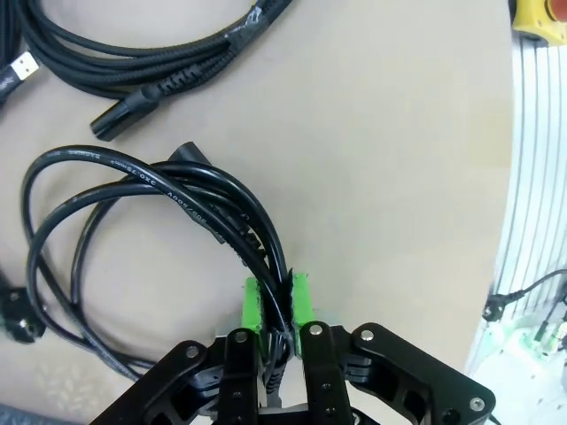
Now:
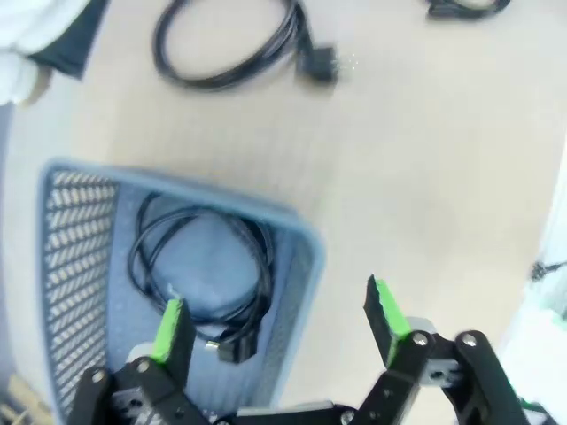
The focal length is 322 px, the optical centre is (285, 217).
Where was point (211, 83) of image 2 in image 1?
out of view
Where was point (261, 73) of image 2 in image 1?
out of view
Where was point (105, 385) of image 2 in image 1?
on the gripper
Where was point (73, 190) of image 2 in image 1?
out of view
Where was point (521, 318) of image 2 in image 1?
[480, 351]
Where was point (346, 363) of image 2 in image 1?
out of view
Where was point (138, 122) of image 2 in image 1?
out of view
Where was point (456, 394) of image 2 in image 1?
on the gripper
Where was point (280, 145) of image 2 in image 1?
[54, 384]
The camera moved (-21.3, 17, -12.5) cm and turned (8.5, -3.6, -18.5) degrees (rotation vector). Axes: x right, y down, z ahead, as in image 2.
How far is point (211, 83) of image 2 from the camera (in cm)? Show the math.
In image 1: out of view, so can't triangulate
Depth by eye ≈ 28.5 cm
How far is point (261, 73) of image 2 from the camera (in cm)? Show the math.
In image 1: out of view, so can't triangulate
Depth by eye ≈ 29.7 cm
